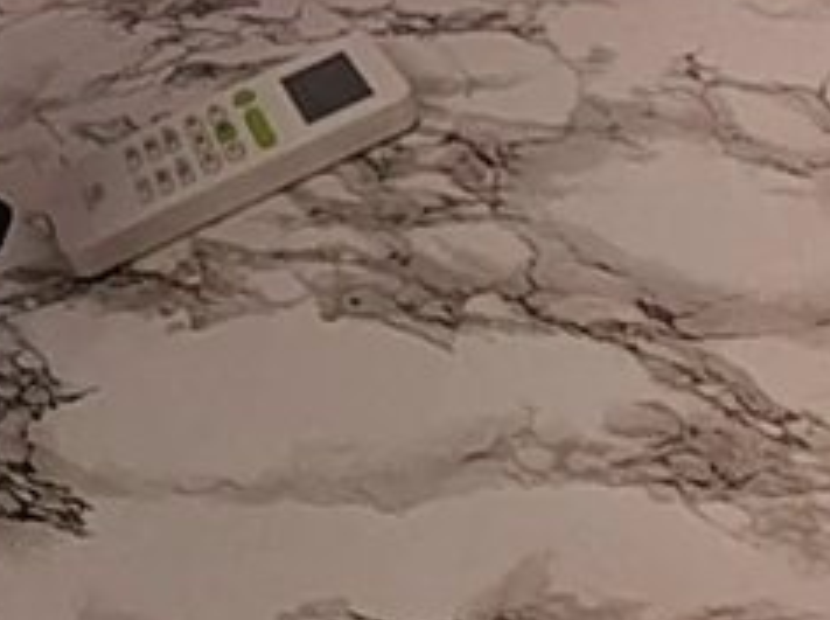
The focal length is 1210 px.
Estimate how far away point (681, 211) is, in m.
0.358
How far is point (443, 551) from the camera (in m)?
0.307
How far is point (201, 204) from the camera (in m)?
0.428
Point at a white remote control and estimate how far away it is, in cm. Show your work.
Pixel: (232, 148)
Endpoints: (56, 230), (395, 70)
Size in the image = √((395 - 56)² + (230 - 70)²) = 375 px
Physical size ≈ 13.9 cm
Depth = focal length × physical size / size in the image = 1210 × 13.9 / 375 = 44.9 cm
